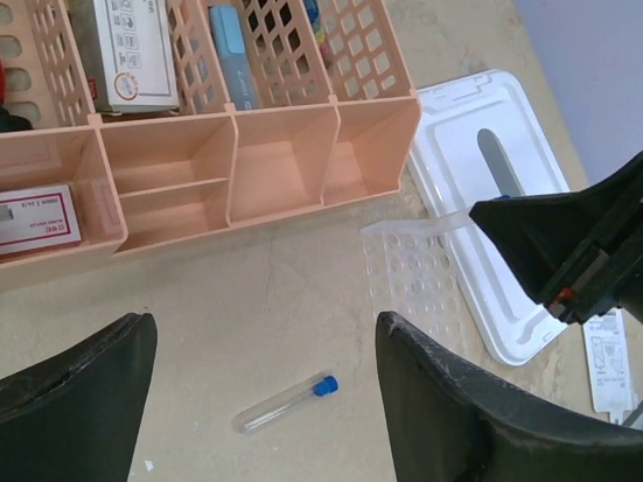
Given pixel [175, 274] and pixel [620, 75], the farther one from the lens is pixel [620, 75].
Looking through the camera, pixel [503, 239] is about 32 centimeters away.
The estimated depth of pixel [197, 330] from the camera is 35 centimeters.
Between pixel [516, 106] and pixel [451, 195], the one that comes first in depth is pixel [451, 195].
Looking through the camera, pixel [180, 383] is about 33 centimeters away.
